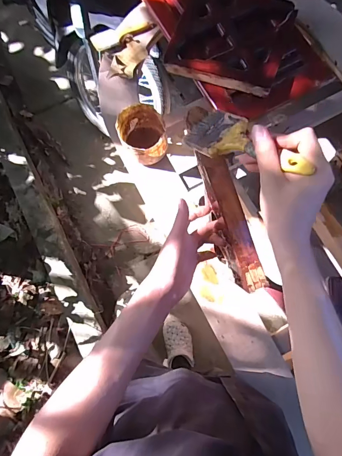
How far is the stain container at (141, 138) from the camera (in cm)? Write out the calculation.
Edges: (143, 103), (143, 165)
True span ≈ 15.9 cm
Span in pixels = 165 - 103 = 62 px
Focal length ≈ 320 px
Depth = focal length × true span / span in pixels = 320 × 15.9 / 62 = 82.1 cm
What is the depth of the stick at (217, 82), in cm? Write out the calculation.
Edges: (164, 67), (268, 93)
True span ≈ 29.2 cm
Span in pixels = √((268 - 164)² + (93 - 67)²) = 107 px
Depth = focal length × true span / span in pixels = 320 × 29.2 / 107 = 87.3 cm
